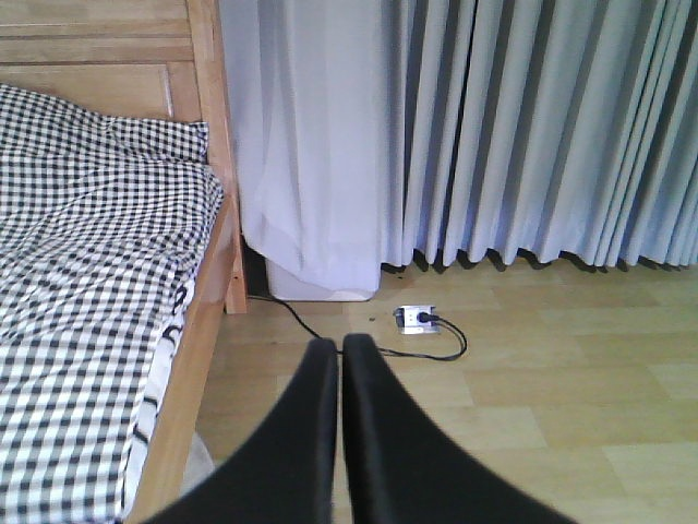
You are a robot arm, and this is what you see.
Input: Depth estimate for the spot at pixel <123, 86>, please. Answer in metres.
Output: 1.29m.
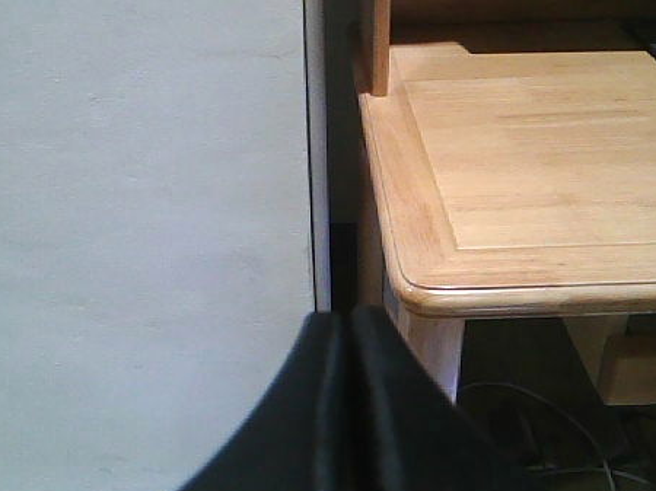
Input: Depth estimate for the spot at pixel <510, 37>, please. Answer in metres.
Output: 0.83m.
